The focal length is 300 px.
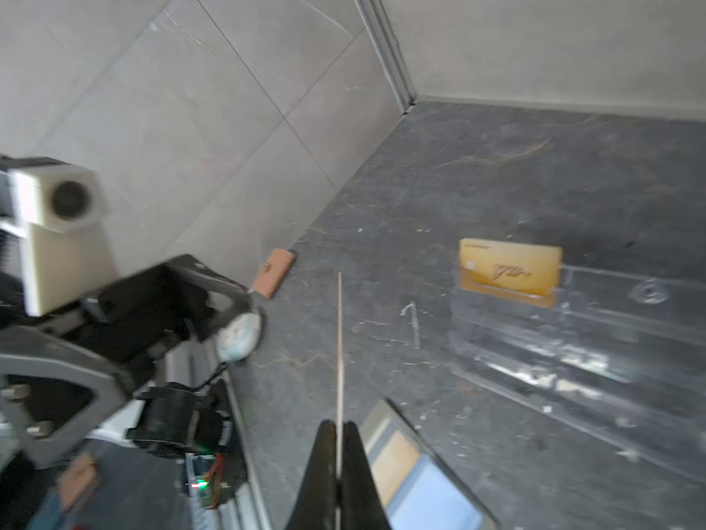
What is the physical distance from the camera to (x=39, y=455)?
145 millimetres

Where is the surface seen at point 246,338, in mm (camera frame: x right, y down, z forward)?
(-207, 133, 563)

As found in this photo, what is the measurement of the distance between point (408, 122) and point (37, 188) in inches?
26.38

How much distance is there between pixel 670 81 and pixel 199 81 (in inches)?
27.46

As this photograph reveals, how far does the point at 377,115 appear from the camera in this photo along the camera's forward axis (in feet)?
2.506

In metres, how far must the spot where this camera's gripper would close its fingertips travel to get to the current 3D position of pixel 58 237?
0.202

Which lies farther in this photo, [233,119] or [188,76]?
[233,119]

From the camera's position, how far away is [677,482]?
0.798 feet

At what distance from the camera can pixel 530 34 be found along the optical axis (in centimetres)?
45.7

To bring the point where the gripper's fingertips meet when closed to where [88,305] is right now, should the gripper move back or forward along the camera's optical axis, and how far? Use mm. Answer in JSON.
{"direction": "forward", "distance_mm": 87}

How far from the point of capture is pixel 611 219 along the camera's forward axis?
365 mm

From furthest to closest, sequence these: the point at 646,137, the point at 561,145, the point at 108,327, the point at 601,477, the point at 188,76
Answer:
the point at 188,76, the point at 561,145, the point at 646,137, the point at 601,477, the point at 108,327

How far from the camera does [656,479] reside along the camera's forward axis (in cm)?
24.9

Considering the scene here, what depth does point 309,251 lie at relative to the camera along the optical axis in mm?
646

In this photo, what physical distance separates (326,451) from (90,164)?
0.660 meters

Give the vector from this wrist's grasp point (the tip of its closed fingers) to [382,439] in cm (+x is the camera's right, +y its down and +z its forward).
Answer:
(3.8, 14.7, 26.8)

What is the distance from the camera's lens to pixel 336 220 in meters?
0.650

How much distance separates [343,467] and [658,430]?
1.092 feet

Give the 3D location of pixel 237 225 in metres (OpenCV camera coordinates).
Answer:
(-0.274, -0.087, 0.691)

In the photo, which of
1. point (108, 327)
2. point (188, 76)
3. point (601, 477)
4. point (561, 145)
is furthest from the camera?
point (188, 76)

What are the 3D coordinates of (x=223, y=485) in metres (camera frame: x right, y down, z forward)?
(-0.198, 0.314, 0.444)

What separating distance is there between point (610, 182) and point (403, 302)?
0.980 ft

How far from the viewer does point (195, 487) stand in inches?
17.71

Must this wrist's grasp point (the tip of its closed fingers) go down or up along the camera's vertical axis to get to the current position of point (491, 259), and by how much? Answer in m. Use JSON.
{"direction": "up", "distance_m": 0.056}

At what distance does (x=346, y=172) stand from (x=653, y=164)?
57.3 cm

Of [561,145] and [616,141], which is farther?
[561,145]

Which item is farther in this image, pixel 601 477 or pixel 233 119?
pixel 233 119
